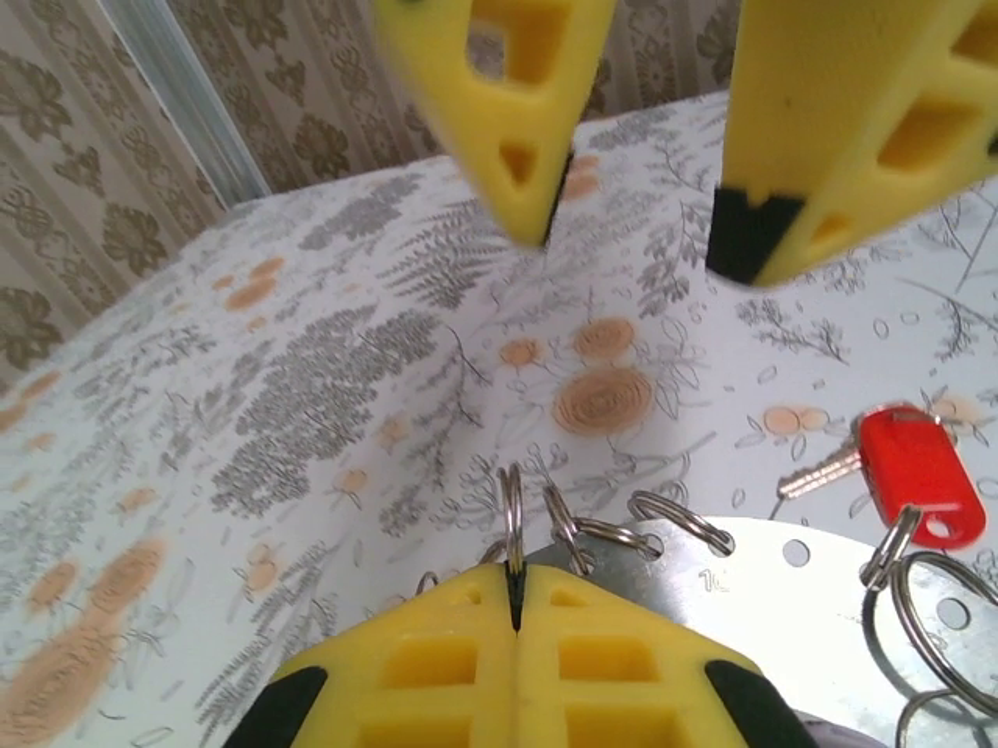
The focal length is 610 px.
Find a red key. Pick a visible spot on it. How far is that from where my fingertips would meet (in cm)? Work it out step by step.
Where the fingertips would meet: at (515, 597), depth ≈ 9.4 cm
Red key: at (913, 466), depth ≈ 17.0 cm
Forward = object depth − fingertip depth = 17.0 − 9.4 = 7.6 cm
Right of the fingertips ≈ 11.4 cm
Down from the fingertips ≈ -0.8 cm
Straight-line distance = √(forward² + right² + down²) = √(7.6² + 11.4² + (-0.8)²) = 13.7 cm
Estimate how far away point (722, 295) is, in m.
0.27
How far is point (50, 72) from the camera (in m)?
0.53
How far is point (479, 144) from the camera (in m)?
0.07
